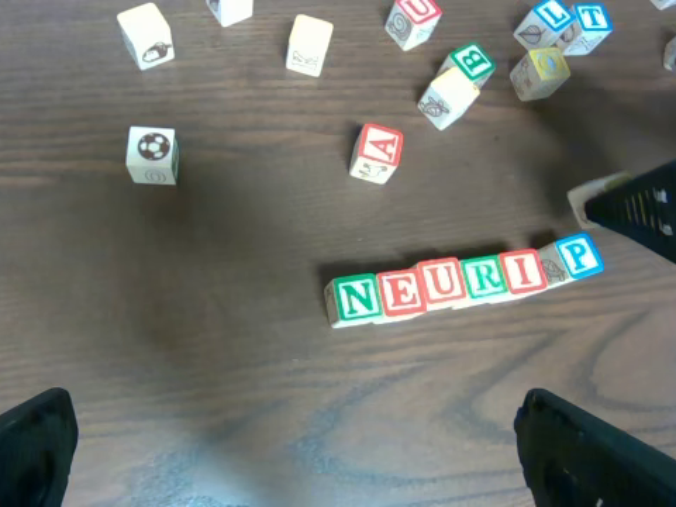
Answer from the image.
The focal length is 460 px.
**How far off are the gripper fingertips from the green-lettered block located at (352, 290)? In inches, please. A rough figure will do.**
Approximately 8 in

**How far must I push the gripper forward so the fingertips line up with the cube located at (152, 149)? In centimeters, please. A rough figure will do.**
Approximately 24 cm

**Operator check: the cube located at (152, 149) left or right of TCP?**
Left

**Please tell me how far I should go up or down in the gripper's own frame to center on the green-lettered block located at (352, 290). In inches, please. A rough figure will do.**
Down 3 in

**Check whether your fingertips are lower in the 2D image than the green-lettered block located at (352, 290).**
Yes

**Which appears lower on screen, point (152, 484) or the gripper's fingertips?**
Point (152, 484)

